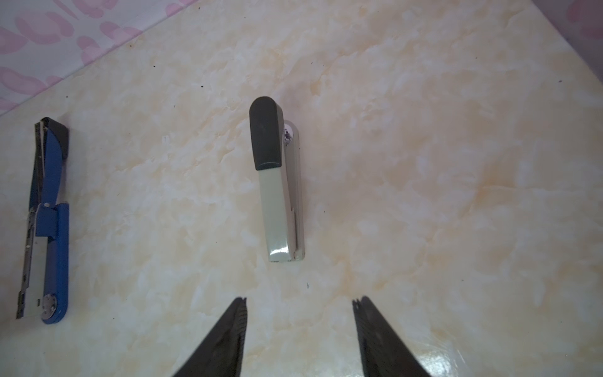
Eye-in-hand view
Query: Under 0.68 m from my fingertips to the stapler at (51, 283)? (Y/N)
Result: Y
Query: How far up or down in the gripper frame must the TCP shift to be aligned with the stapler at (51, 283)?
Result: down by 0.145 m
